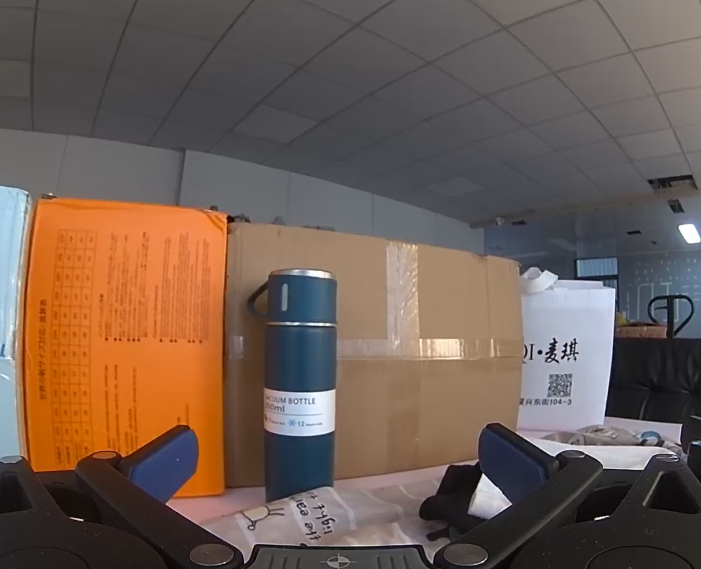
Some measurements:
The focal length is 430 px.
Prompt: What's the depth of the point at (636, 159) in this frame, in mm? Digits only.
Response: 3416

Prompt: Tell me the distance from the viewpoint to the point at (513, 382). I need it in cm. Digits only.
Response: 56.4

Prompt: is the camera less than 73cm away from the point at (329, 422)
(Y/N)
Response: Y

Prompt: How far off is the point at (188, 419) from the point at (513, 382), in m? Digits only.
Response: 0.427

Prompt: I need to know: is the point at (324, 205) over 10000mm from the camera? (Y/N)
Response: N

